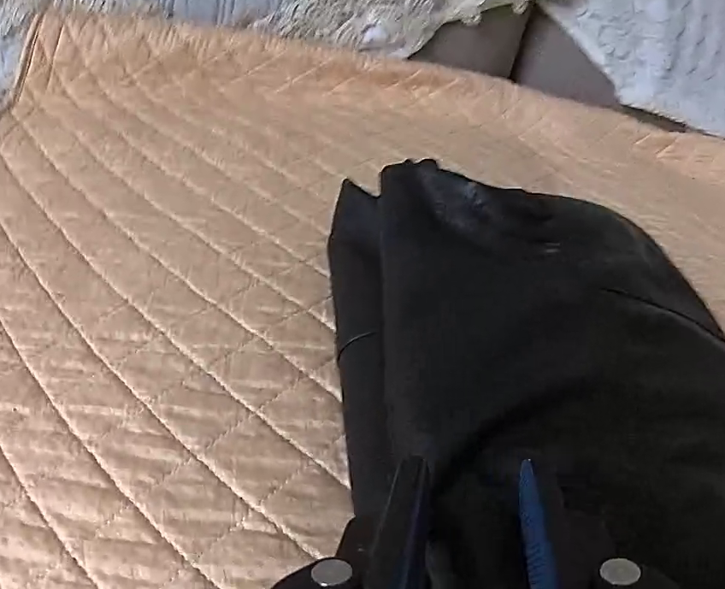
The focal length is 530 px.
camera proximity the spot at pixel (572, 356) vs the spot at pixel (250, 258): the spot at pixel (572, 356)
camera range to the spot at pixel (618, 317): 0.193 m
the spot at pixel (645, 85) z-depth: 0.519 m
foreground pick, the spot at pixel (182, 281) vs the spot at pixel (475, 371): the spot at pixel (475, 371)
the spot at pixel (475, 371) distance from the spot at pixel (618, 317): 0.072 m
